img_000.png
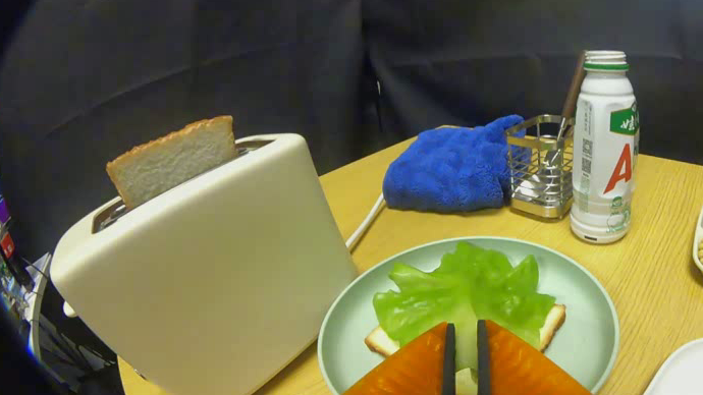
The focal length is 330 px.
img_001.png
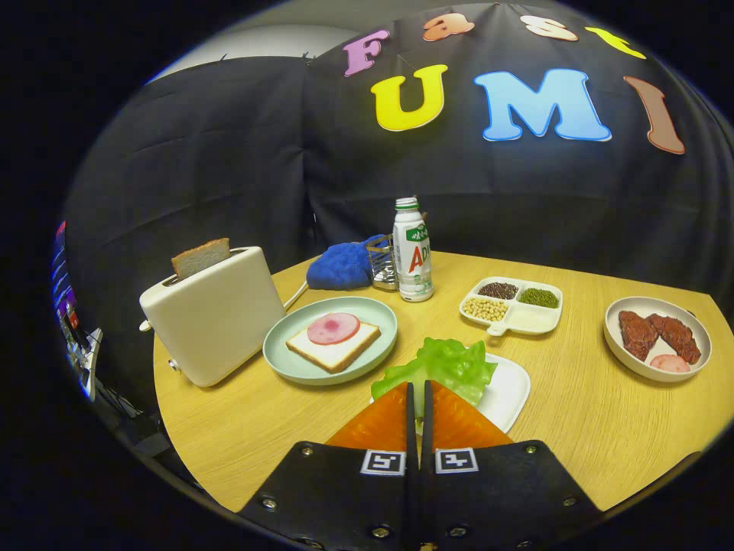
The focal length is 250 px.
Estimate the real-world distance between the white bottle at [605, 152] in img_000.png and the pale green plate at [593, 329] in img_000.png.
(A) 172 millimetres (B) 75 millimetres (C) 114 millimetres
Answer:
A
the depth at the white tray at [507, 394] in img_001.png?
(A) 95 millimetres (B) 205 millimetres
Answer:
B
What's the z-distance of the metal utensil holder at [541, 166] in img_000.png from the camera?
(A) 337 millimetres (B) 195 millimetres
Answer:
A
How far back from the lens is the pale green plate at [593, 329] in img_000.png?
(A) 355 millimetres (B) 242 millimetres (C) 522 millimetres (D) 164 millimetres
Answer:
D
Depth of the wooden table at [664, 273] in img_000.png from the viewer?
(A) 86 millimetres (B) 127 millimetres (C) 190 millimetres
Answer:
C
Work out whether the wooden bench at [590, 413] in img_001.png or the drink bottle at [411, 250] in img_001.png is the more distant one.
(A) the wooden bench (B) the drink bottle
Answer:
B
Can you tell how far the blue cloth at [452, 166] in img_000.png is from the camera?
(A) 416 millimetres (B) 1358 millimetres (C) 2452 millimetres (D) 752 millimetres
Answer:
A
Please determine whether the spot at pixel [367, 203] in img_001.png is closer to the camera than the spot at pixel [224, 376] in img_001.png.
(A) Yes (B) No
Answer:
B
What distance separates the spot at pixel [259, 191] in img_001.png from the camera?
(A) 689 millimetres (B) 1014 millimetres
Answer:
B
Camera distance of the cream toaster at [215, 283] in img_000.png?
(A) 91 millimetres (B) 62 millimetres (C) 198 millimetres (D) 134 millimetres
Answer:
C
